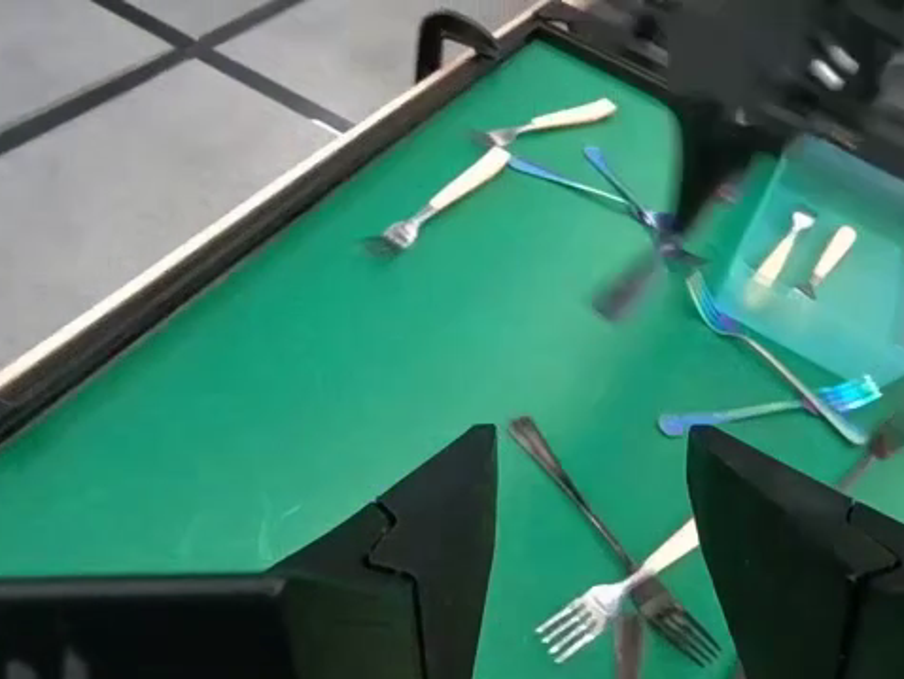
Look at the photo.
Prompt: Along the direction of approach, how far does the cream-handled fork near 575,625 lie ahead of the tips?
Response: Roughly 208mm.

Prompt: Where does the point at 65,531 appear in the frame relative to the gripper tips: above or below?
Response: Below.

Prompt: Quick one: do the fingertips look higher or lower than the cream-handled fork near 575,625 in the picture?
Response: Higher.

